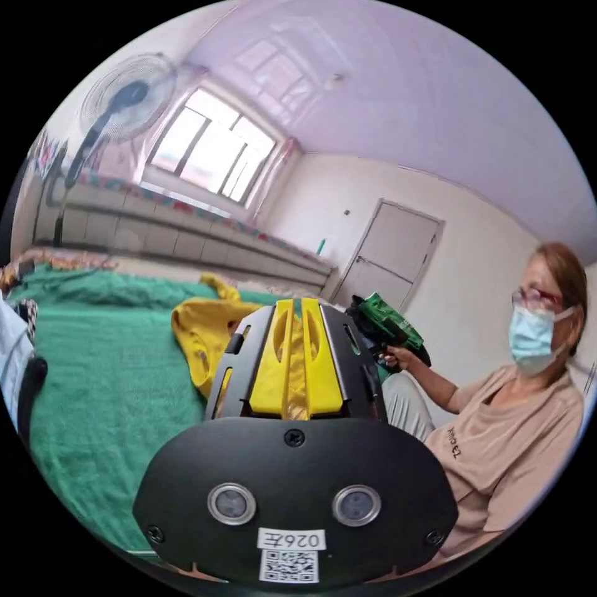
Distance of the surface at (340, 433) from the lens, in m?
It's 0.046 metres away.
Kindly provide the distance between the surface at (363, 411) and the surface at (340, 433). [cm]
It's about 1.8 centimetres.
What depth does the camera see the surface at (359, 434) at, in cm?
Roughly 4.5 centimetres from the viewpoint.
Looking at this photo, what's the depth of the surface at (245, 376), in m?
Estimated at 0.071 metres.
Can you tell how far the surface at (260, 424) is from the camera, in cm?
Looks like 4.8 centimetres.
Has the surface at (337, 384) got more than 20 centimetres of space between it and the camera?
No
